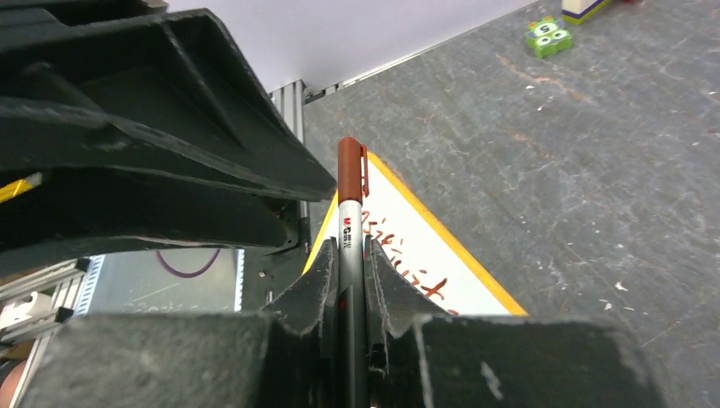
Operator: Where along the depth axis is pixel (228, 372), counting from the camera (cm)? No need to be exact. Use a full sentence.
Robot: From where the picture was taken, pixel (228, 372) is about 3 centimetres away.
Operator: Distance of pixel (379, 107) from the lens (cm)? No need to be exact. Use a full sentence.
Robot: The depth of pixel (379, 107) is 66 centimetres.
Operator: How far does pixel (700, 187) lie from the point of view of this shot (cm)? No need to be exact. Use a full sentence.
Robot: Pixel (700, 187) appears at a camera distance of 39 centimetres.
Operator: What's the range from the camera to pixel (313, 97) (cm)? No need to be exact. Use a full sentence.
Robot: Relative to the camera, pixel (313, 97) sits at a depth of 78 centimetres.
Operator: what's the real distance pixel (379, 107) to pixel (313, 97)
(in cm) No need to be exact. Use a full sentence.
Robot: The Euclidean distance from pixel (379, 107) to pixel (313, 97) measures 19 centimetres.
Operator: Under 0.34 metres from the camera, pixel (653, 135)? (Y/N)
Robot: N
